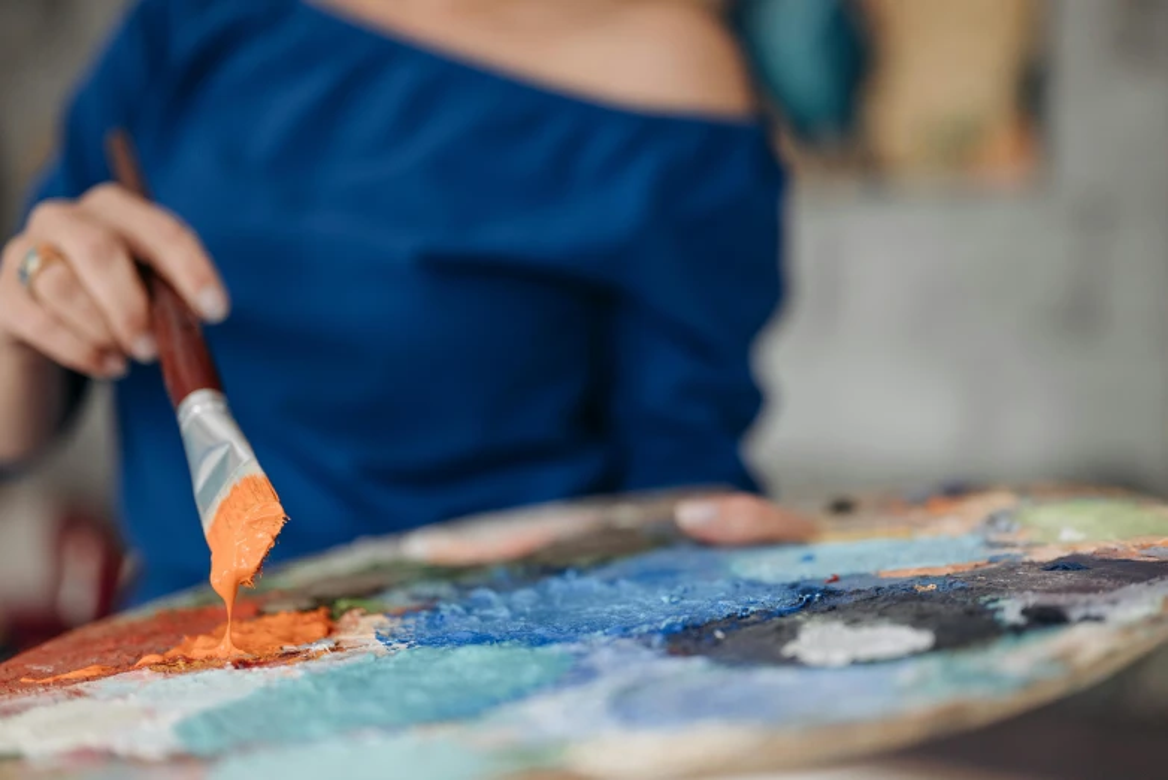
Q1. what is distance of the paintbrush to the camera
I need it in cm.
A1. 61.8 cm

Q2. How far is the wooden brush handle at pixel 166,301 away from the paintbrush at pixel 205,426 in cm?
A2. 8.1 cm

